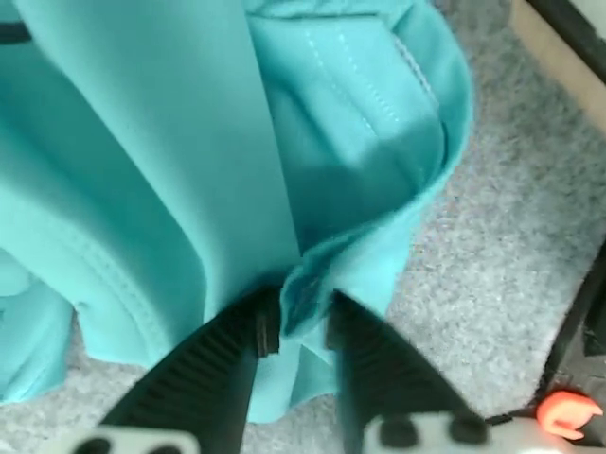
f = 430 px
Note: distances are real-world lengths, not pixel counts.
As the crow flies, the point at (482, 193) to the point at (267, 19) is 81 mm.
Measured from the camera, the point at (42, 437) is 175 mm away.
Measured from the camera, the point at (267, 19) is 98 mm away.
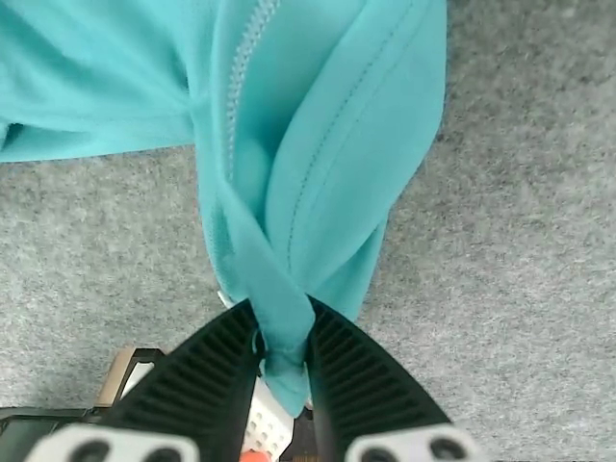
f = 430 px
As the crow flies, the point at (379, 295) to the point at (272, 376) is 106 mm.
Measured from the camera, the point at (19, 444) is 263 mm away.
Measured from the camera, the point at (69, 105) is 156 mm away.
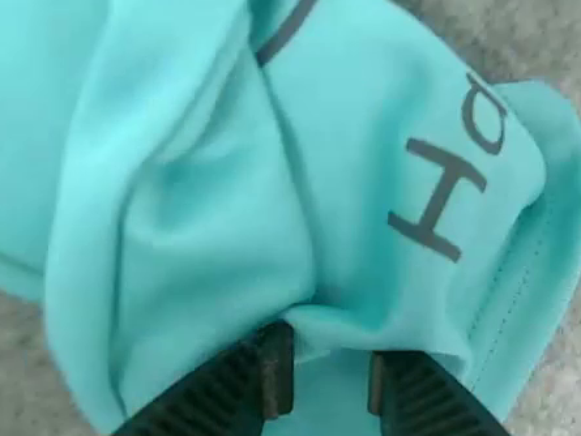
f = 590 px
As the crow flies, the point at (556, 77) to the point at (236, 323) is 99 mm.
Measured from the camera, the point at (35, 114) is 114 mm away.
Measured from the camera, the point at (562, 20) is 141 mm away.
